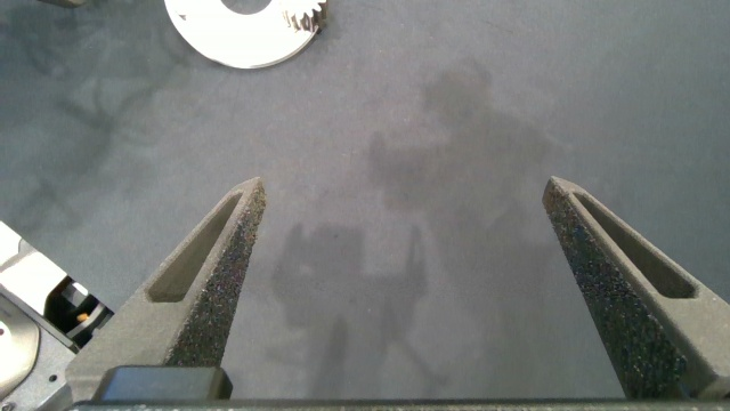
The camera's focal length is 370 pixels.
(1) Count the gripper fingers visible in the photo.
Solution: There are two gripper fingers.
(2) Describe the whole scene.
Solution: A gripper with dark, speckled fingers is held open above a plain grey surface marked by soft shadows. A shiny metal ring with a toothed part is cut off by the top edge, and a silvery mechanical item with black and orange parts is at the lower left. The area between the fingers is empty apart from shadows.
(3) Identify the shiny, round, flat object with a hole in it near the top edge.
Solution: It looks like a metal gear part, with a small toothed gear mounted on a flat ring.
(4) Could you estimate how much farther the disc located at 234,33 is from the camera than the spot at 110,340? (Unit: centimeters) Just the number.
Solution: 24.6
